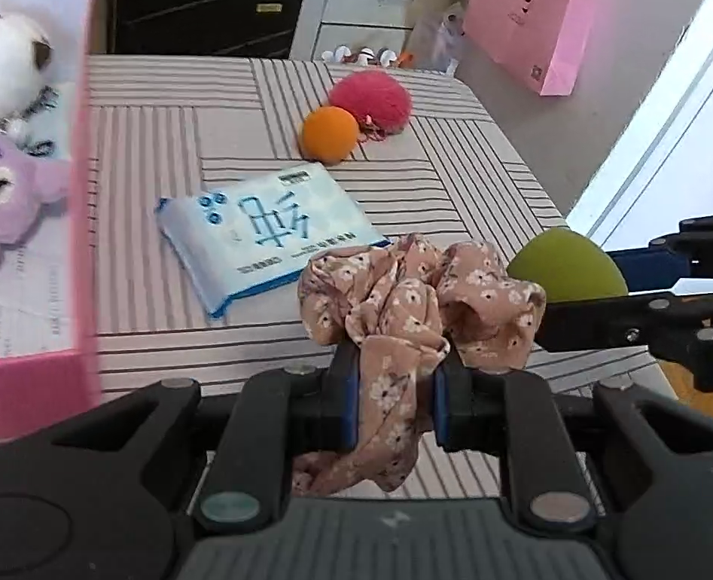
measured depth of point (x=681, y=416)	0.084 m.
point (x=530, y=22) observed depth	0.951 m.
deeper of point (x=101, y=190) and point (x=671, y=181)	Point (x=671, y=181).
point (x=39, y=400) camera distance	0.161 m.
farthest of point (x=668, y=569) and point (x=601, y=263)	Point (x=601, y=263).
true distance point (x=671, y=181) to point (x=668, y=569)	1.167 m.
3D distance between point (x=530, y=22) and point (x=681, y=416)	1.053 m.
